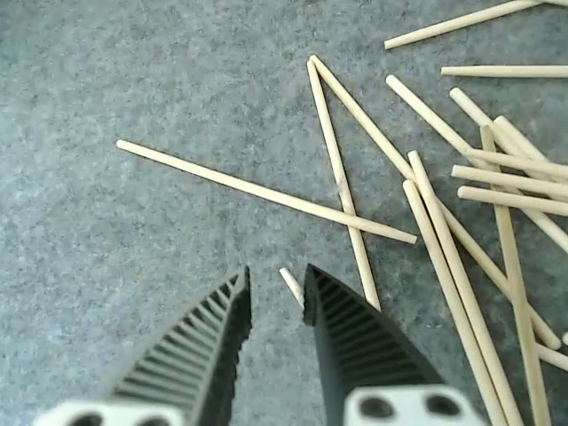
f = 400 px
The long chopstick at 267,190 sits 0.223 metres from the camera.
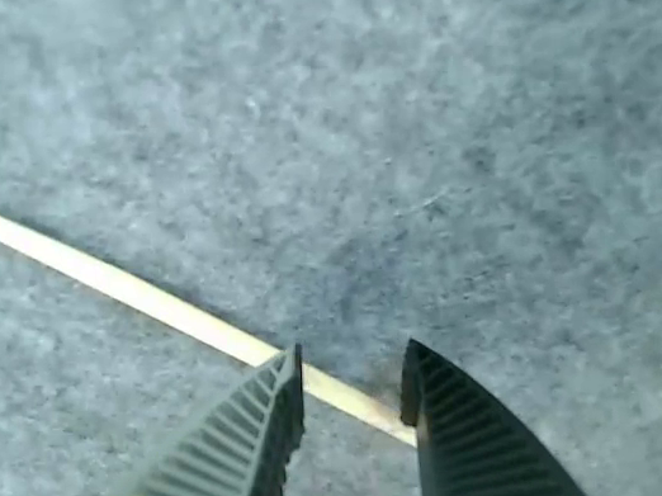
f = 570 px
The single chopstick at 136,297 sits 0.120 metres from the camera.
